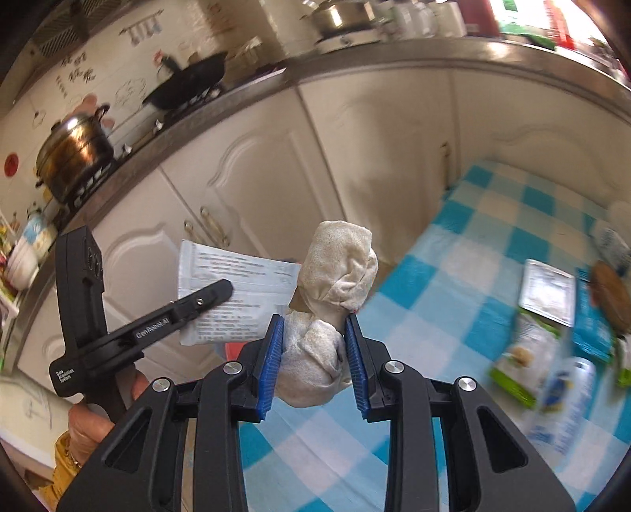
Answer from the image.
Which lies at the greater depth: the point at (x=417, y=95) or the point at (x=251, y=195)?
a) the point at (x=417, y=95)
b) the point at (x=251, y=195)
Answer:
b)
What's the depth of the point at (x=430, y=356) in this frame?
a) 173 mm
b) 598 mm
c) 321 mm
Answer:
a)
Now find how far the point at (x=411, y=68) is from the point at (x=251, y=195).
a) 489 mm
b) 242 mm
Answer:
a)
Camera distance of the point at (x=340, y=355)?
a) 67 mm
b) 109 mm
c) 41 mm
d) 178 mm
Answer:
b)
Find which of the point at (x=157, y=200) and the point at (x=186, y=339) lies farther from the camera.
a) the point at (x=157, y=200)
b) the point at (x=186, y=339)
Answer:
a)
